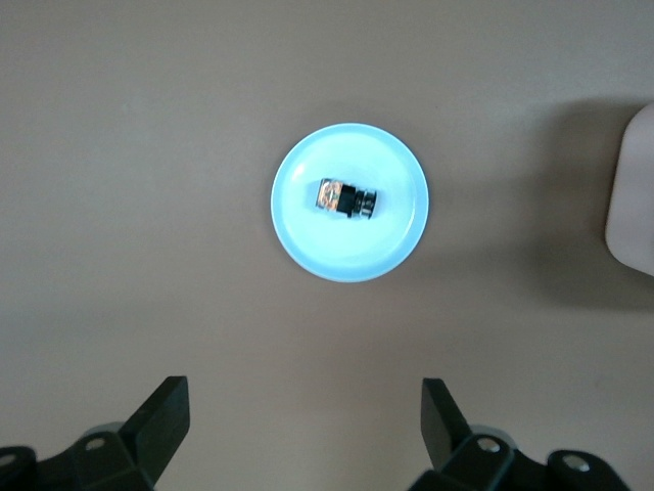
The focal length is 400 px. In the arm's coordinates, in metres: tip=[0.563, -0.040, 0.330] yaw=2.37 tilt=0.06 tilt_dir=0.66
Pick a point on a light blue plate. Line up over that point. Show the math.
Light blue plate: at (339, 248)
Where the gripper would land: (324, 260)
Error right in the image ≈ 0.020 m
Error up in the image ≈ 0.014 m
Image right, in the arm's axes = (cos(yaw), sin(yaw)) = (cos(2.37), sin(2.37)) = (-0.717, 0.697)
Image up, in the arm's axes = (-sin(yaw), cos(yaw)) = (-0.697, -0.717)
Move = error right * image right + error up * image up = 0.020 * (-0.717, 0.697) + 0.014 * (-0.697, -0.717) = (-0.024, 0.004) m
New position = tip + move = (0.563, -0.040) + (-0.024, 0.004) = (0.539, -0.036) m
Length of the move = sqrt((-0.024)^2 + 0.004^2) = 0.024 m
Lined up already (within 0.02 m)? 0.024 >= 0.02, so no
